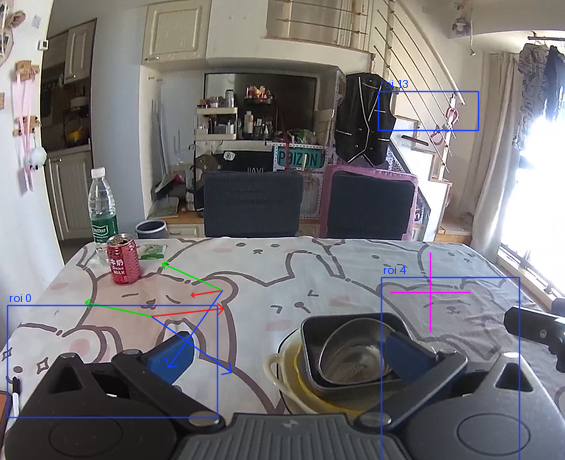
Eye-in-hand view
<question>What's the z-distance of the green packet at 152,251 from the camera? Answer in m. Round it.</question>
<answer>Approximately 0.67 m.</answer>
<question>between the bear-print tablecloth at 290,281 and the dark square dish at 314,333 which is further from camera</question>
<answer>The bear-print tablecloth.</answer>
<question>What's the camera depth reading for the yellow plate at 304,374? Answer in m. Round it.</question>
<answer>Approximately 0.29 m.</answer>
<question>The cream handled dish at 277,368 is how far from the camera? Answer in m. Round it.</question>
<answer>Approximately 0.33 m.</answer>
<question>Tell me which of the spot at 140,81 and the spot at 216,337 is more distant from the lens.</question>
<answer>The spot at 140,81.</answer>
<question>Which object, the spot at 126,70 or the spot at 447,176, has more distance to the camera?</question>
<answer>The spot at 447,176.</answer>
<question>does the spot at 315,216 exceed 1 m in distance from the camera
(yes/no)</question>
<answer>Yes.</answer>
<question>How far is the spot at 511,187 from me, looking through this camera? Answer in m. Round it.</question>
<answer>Approximately 2.29 m.</answer>
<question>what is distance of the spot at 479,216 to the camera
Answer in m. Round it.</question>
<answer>Approximately 2.53 m.</answer>
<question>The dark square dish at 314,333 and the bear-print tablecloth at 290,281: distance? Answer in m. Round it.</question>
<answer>Approximately 0.28 m.</answer>
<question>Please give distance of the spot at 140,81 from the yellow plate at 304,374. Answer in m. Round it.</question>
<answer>Approximately 2.24 m.</answer>
